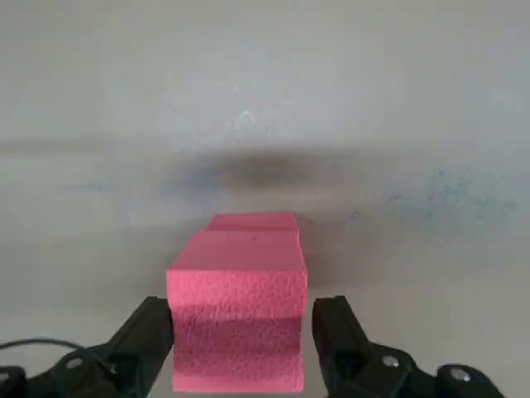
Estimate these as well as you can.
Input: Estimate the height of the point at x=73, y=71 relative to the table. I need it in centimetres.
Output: about 0.0 cm
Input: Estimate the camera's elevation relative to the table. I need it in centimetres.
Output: about 24.6 cm
